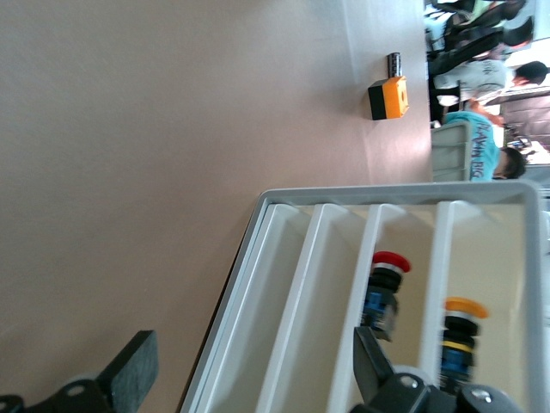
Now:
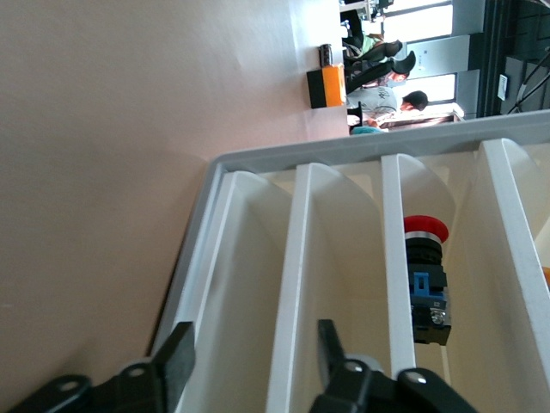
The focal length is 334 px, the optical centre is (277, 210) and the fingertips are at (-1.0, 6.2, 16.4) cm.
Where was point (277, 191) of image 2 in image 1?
[306, 217]
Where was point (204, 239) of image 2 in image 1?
[249, 257]
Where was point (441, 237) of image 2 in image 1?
[403, 269]
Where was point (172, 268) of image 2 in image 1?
[225, 283]
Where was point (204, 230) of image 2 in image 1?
[251, 246]
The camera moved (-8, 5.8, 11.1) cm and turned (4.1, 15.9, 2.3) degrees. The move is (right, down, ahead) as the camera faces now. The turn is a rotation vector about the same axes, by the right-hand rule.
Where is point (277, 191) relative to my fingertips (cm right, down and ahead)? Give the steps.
Same point in image 1: (306, 217)
Lens distortion: small
Corrected for the turn = (306, 217) rotated by (-4.1, -15.9, -2.3) degrees = (213, 242)
Disparity in x = 213 − 277 = -64 px
Pixels from centre = 213 − 277 = -64 px
Depth = (focal length × move right − pixels from centre × move ahead) ÷ disparity = (334 × (-8) − (-64) × 11.1) ÷ (-64) = (-2672 − (-710.4)) ÷ (-64) = -1961.6 ÷ (-64) = 30.6 cm
Right of the camera = (x − centre x) × depth ÷ focal length = (277 − 277) × 30.6 ÷ 334 = 0.0 cm
Down from the camera = (y − centre y) × depth ÷ focal length = (191 − 210) × 30.6 ÷ 334 = -1.7 cm
From the fingertips = (right, down, depth) − fingertips = (0.0, -1.7, 30.6) − (-1.0, 6.2, 16.4) = (1.0, -7.9, 14.2) cm
Would closing now pinch that exact spot? no
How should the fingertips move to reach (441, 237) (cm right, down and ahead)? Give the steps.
Same point in image 1: (403, 269)
Lens distortion: small
Corrected for the turn = (403, 269) rotated by (-4.1, -15.9, -2.3) degrees = (308, 287)
Disparity in x = 308 − 441 = -133 px
Pixels from centre = 308 − 277 = 31 px
Depth = (focal length × move right − pixels from centre × move ahead) ÷ disparity = (334 × (-8) − 31 × 11.1) ÷ (-133) = (-2672 − 344.1) ÷ (-133) = -3016.1 ÷ (-133) = 22.7 cm
Right of the camera = (x − centre x) × depth ÷ focal length = (441 − 277) × 22.7 ÷ 334 = 11.1 cm
Down from the camera = (y − centre y) × depth ÷ focal length = (237 − 210) × 22.7 ÷ 334 = 1.8 cm
From the fingertips = (right, down, depth) − fingertips = (11.1, 1.8, 22.7) − (-1.0, 6.2, 16.4) = (12.1, -4.4, 6.3) cm
Would closing now pinch that exact spot? no
